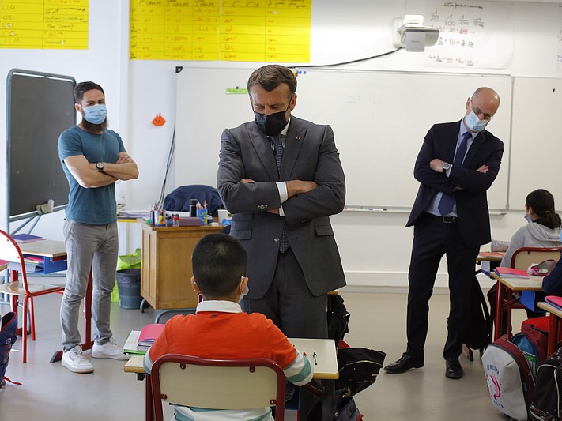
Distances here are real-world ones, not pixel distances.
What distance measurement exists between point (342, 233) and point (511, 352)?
11.3 ft

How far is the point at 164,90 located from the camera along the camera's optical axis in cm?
645

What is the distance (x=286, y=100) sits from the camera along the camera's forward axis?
97.5 inches

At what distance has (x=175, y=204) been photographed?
19.2ft

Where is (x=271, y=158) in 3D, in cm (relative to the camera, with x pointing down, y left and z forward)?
(-21, 4, 259)

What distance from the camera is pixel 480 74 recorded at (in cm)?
640

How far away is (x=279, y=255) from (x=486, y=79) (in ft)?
15.1

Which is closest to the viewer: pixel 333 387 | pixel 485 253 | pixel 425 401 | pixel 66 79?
pixel 333 387

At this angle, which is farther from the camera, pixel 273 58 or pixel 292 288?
pixel 273 58

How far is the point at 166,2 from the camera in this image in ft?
20.9

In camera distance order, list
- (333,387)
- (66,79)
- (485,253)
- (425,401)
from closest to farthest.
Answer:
(333,387)
(425,401)
(485,253)
(66,79)

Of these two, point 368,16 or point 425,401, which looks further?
point 368,16

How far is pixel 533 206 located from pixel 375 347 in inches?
57.6

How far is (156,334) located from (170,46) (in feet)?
15.1

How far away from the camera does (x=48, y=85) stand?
533 cm

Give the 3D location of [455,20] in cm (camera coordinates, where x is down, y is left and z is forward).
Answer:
(-185, -170, 638)

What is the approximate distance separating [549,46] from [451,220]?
3461 mm

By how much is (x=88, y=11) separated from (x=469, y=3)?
3.70m

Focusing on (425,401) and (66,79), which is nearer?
(425,401)

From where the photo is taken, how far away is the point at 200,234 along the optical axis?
490 cm

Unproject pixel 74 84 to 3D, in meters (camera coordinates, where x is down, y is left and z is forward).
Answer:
(-1.12, 1.83, 5.84)

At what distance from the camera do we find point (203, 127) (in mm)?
6410

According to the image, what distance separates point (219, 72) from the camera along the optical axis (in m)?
6.37
